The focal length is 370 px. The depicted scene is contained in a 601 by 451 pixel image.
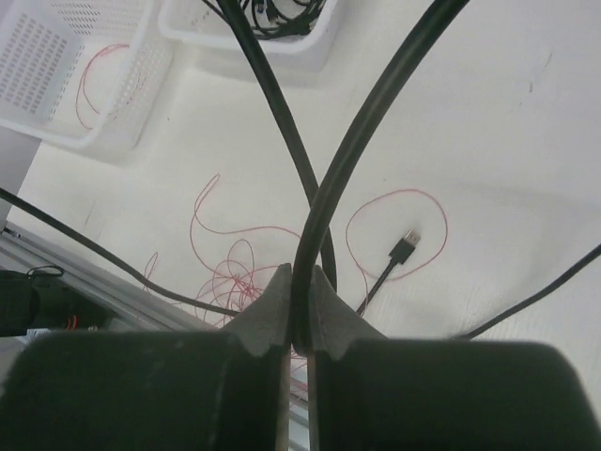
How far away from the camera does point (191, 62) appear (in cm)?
62.4

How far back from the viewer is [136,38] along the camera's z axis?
0.53 m

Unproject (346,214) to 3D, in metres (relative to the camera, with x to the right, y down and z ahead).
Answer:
(0.059, -0.020, 0.474)

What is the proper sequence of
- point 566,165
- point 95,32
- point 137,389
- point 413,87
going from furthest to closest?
point 95,32, point 413,87, point 566,165, point 137,389

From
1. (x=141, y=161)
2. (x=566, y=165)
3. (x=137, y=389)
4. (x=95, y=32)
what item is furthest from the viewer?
(x=95, y=32)

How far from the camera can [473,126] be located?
444 millimetres

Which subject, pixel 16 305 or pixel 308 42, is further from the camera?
pixel 16 305

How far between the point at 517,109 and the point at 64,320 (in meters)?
0.70

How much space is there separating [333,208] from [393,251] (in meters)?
0.35

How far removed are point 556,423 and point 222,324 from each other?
506mm

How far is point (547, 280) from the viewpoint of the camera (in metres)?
0.38

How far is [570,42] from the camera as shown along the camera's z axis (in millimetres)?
429

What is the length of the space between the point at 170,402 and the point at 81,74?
870mm

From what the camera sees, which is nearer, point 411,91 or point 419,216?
point 419,216

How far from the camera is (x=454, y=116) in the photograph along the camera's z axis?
0.46 m

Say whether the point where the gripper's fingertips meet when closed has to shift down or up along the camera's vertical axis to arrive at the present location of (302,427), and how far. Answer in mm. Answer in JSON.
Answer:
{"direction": "down", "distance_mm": 219}

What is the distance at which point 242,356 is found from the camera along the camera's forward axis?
0.04 m

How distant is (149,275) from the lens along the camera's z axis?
56.0 cm

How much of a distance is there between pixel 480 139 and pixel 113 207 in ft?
1.86

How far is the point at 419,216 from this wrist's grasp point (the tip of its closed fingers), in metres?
0.33

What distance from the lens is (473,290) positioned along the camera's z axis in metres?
0.41

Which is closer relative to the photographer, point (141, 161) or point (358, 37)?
point (358, 37)

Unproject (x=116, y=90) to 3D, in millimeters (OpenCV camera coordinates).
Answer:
(-267, -202, 525)

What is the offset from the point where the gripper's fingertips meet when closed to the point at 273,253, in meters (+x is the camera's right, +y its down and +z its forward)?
(-0.036, 0.013, 0.348)

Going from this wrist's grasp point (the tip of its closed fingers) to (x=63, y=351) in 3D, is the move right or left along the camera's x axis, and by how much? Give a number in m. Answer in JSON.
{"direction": "left", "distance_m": 0.020}

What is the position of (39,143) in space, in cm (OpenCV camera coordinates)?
(-52.4, -17.4, 72.6)

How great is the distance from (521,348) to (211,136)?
0.59m
